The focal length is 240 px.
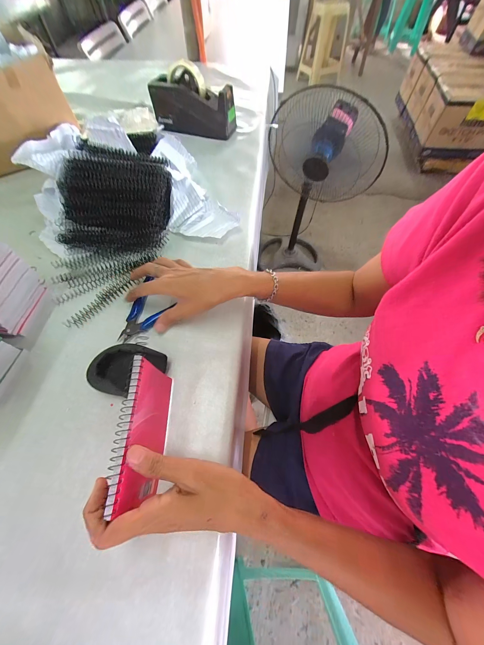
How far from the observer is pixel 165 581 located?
0.727ft

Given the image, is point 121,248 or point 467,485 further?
point 121,248

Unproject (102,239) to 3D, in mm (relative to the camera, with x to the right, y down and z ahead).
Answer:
(-234, -140, 406)

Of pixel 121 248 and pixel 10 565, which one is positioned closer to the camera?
pixel 10 565

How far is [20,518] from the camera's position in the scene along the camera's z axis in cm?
24.3

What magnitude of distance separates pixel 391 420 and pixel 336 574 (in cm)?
14.6

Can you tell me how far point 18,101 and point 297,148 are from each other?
2.551ft

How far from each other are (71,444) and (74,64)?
1516 mm

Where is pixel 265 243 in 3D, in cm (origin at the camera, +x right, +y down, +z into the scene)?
(14.3, -48.8, 149.1)

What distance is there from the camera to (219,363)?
327 mm

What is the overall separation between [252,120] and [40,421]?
812 mm

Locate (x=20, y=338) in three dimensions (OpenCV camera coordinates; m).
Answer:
(-0.310, 0.022, 0.337)

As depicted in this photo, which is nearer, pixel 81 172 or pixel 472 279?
pixel 472 279

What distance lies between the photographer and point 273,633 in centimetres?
75.7

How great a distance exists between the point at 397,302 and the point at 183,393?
0.27 m

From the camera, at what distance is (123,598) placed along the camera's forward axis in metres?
0.21

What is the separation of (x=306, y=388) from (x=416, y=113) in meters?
2.04

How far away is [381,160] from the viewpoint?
81.3 centimetres

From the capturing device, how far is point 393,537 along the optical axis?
12.14 inches

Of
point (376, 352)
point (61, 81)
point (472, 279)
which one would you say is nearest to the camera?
point (472, 279)

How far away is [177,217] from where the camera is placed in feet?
1.46

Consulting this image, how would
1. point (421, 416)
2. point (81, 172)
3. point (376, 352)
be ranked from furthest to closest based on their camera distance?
point (81, 172) > point (376, 352) > point (421, 416)

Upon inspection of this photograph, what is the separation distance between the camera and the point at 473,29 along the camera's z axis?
4.177 feet
